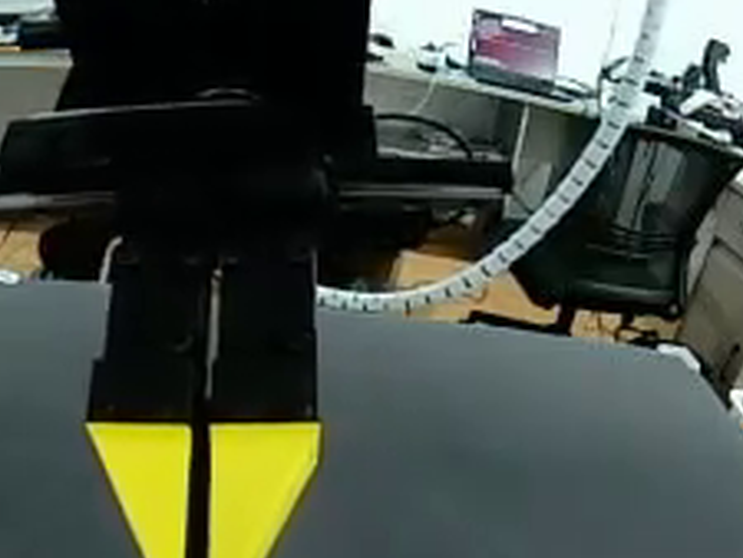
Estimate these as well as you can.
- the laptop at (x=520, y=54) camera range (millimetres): 2315
